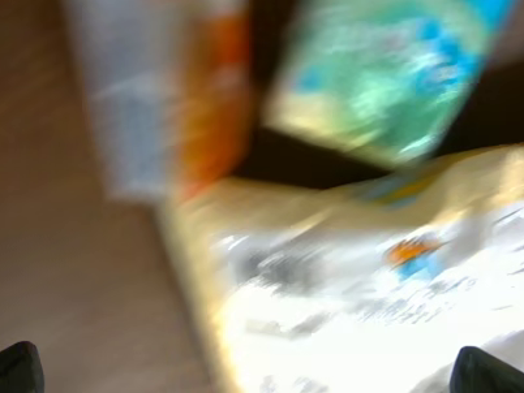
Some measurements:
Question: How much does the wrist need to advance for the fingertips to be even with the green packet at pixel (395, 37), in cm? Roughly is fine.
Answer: 6

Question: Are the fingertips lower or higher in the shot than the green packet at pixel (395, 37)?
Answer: lower

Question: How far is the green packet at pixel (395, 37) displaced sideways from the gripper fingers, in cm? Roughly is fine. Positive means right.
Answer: 4

